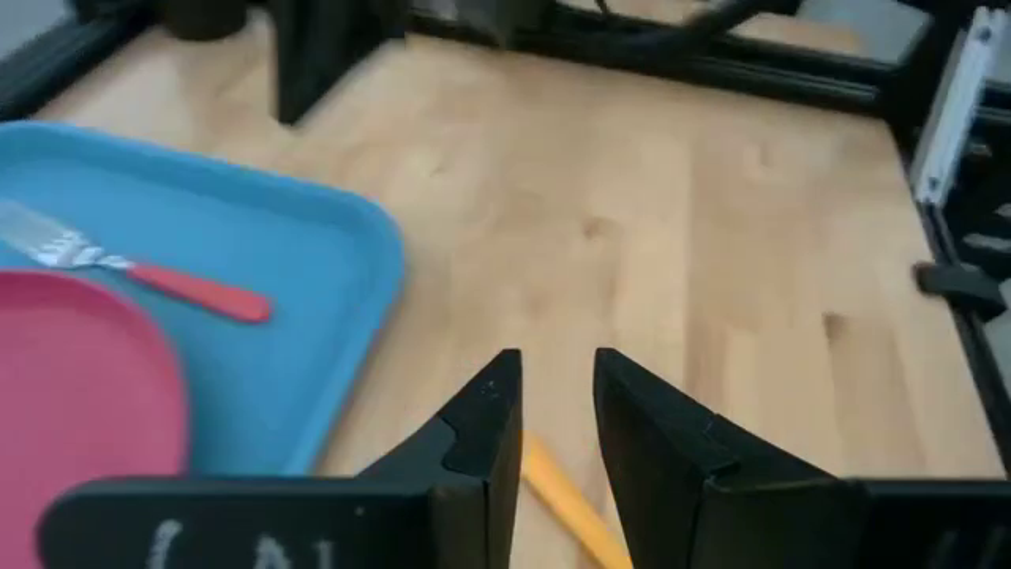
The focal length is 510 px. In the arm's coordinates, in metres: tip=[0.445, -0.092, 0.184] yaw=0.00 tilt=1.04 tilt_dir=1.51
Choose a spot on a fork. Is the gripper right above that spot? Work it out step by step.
Fork: pixel (51, 242)
Going straight down, the gripper lands at: (496, 563)
Offset right in the picture ≈ -0.303 m
Offset up in the picture ≈ 0.186 m
Picture right, in the arm's axes = (cos(yaw), sin(yaw)) = (cos(0.00), sin(0.00)) = (1.000, 0.000)
Picture up, in the arm's axes = (-sin(yaw), cos(yaw)) = (0.000, 1.000)
Move = offset right * picture right + offset up * picture up = -0.303 * (1.000, 0.000) + 0.186 * (0.000, 1.000) = (-0.303, 0.186) m
Target = tip + move = (0.445, -0.092) + (-0.303, 0.186) = (0.142, 0.094) m
Length of the move = sqrt((-0.303)^2 + 0.186^2) = 0.356 m
Lined up (within 0.02 m)? 0.356 >= 0.02, so no
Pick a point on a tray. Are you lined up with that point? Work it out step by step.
Tray: pixel (281, 236)
Going straight down, the gripper lands at: (496, 563)
Offset right in the picture ≈ -0.155 m
Offset up in the picture ≈ 0.202 m
Picture right, in the arm's axes = (cos(yaw), sin(yaw)) = (cos(0.00), sin(0.00)) = (1.000, 0.000)
Picture up, in the arm's axes = (-sin(yaw), cos(yaw)) = (0.000, 1.000)
Move = offset right * picture right + offset up * picture up = -0.155 * (1.000, 0.000) + 0.202 * (0.000, 1.000) = (-0.155, 0.202) m
Target = tip + move = (0.445, -0.092) + (-0.155, 0.202) = (0.290, 0.110) m
Length of the move = sqrt((-0.155)^2 + 0.202^2) = 0.255 m
Lined up (within 0.02 m)? 0.255 >= 0.02, so no
